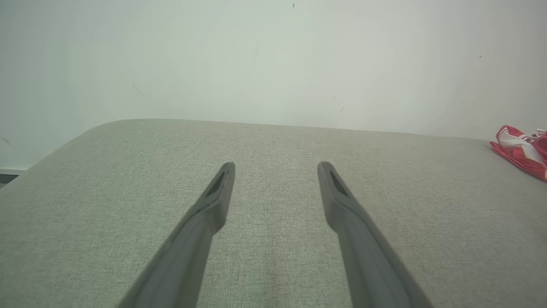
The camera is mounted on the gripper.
**Is the spot at <494, 293> nearer to the camera than the spot at <410, 47>, or the other way round? Reply in plain English.**
Of the spot at <494, 293> and the spot at <410, 47>, the one nearer the lens is the spot at <494, 293>.

**From the camera, how far is the spot at <119, 161>? Reply in plain English.**
The distance between the camera and the spot at <119, 161> comes out to 29.3cm.

**Calculate the distance from the spot at <174, 47> to the spot at <501, 99>. Reply in plain English.**
The distance of the spot at <174, 47> from the spot at <501, 99> is about 102.8cm.

**Straight-line distance, the spot at <410, 47> to the spot at <94, 43>? Reply in plain English.**
The direct distance between the spot at <410, 47> and the spot at <94, 43> works out to 82.9cm.

